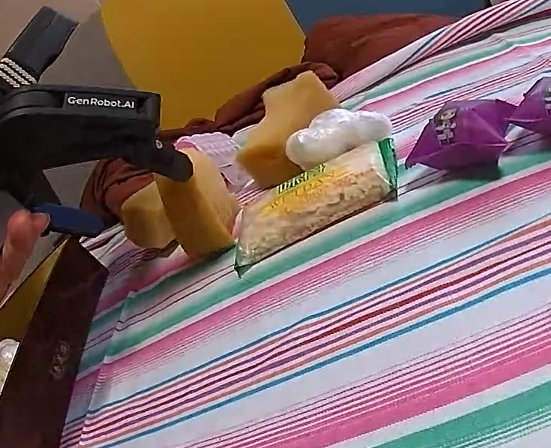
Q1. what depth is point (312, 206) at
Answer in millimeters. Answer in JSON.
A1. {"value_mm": 261}

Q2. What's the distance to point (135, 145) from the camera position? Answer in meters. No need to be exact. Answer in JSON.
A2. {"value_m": 0.24}

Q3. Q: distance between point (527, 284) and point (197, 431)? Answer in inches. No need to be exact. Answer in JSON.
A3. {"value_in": 6}

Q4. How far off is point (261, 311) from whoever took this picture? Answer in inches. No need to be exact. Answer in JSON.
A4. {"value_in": 9}

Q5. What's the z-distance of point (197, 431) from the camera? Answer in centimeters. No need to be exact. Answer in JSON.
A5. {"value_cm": 20}

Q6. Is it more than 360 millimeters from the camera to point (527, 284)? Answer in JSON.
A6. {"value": false}

